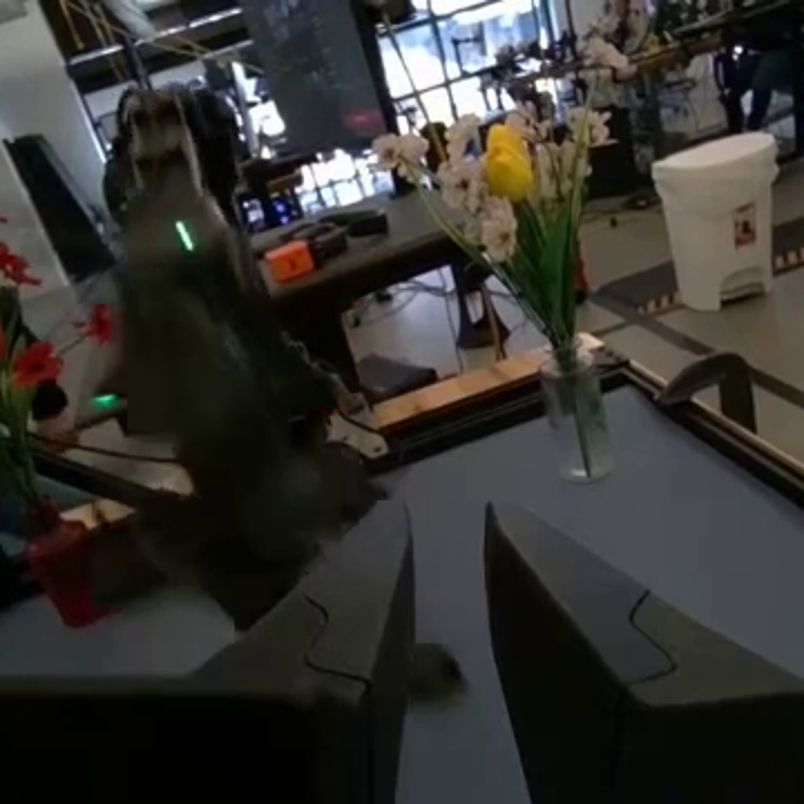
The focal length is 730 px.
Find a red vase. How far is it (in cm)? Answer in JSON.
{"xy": [56, 548], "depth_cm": 67.7}
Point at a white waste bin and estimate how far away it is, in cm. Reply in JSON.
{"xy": [718, 177], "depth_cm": 276.8}
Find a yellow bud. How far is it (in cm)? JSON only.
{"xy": [508, 166], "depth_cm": 51.7}
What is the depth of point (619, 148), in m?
4.87
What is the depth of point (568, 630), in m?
0.07
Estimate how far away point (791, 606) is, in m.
0.49
